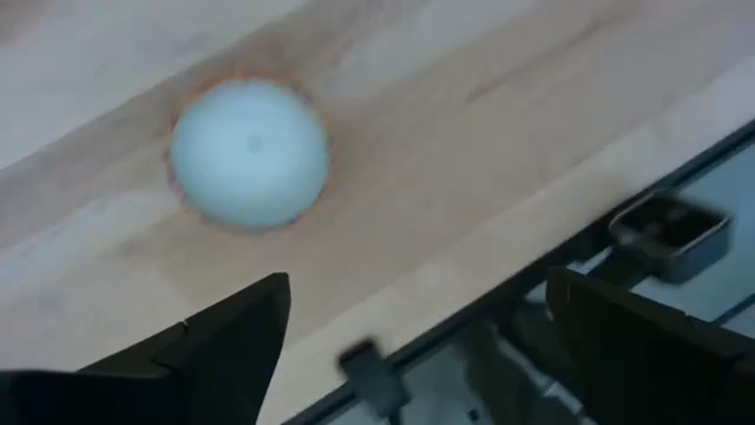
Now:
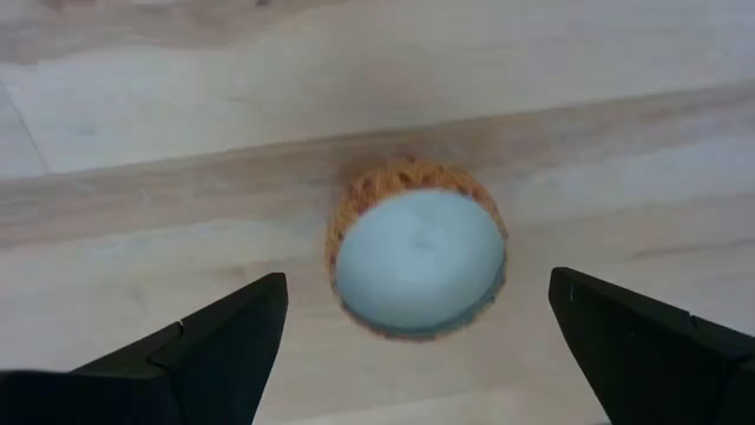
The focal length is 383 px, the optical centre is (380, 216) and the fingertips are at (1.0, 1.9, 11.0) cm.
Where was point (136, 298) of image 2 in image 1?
[57, 303]
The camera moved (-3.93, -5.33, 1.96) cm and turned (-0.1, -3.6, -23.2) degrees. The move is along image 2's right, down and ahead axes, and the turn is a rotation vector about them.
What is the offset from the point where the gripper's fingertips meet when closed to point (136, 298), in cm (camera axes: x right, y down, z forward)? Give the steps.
Match in image 1: (57, 303)
Lens distortion: small
Without the rotation = (57, 303) rotated by (0.1, 3.6, 23.2) degrees = (88, 175)
Disparity in y = 175 - 298 = -123 px
Pixels from centre = 175 - 216 = -41 px
Depth = (focal length × move down - pixels from centre × move ahead) / disparity = (383 × (-5.33) - (-41) × 1.96) / (-123) = (-2041.39 - (-80.36)) / (-123) = -1961.03 / (-123) = 15.9 cm
Right of the camera ≈ -10.3 cm
Down from the camera ≈ 3.4 cm
Offset = (right, down, depth) - fingertips = (-10.3, 3.4, 15.9) - (1.0, 1.9, 11.0) = (-11.3, 1.5, 4.9) cm
Between the fingers? no
